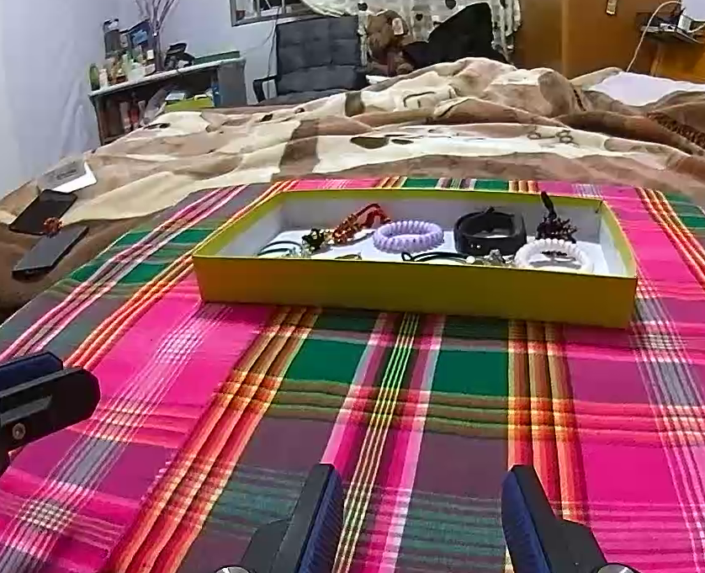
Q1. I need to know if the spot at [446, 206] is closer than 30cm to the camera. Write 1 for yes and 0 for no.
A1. 0

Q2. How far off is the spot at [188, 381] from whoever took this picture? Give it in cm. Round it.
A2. 27cm

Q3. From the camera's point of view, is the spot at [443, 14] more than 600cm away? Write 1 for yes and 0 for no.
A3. 0

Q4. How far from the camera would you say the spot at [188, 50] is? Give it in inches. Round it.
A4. 103in

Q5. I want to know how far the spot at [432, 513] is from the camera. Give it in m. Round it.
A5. 0.17m

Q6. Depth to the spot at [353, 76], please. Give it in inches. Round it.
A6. 97in

